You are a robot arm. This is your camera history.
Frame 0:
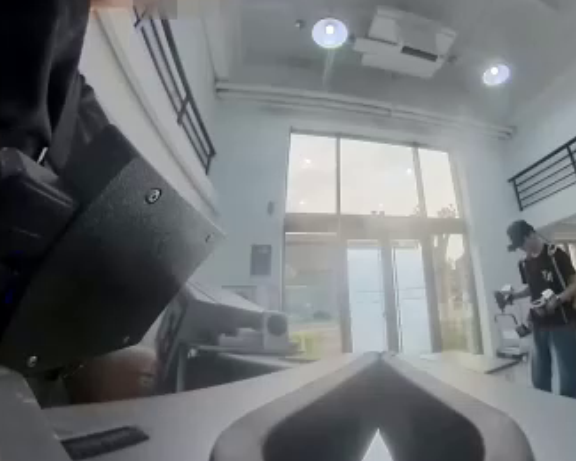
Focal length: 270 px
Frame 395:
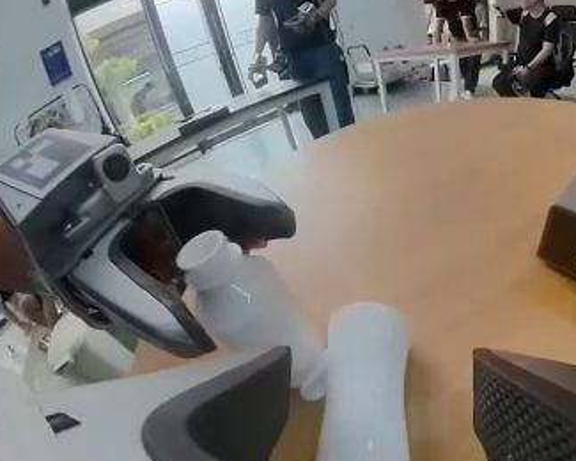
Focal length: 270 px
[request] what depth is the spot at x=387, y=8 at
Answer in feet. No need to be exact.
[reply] Somewhere near 16 ft.
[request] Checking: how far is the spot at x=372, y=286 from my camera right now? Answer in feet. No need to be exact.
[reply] Roughly 1 ft.
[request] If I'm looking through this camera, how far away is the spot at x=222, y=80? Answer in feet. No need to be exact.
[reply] Roughly 16 ft.
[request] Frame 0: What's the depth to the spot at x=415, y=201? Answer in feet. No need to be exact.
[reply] It's about 19 ft away.
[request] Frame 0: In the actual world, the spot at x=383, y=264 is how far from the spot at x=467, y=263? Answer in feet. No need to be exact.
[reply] About 7 ft, straight-line.
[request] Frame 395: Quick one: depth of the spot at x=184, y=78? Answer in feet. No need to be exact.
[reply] Looks like 15 ft.
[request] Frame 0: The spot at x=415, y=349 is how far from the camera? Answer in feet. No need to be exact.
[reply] Its depth is about 17 ft.
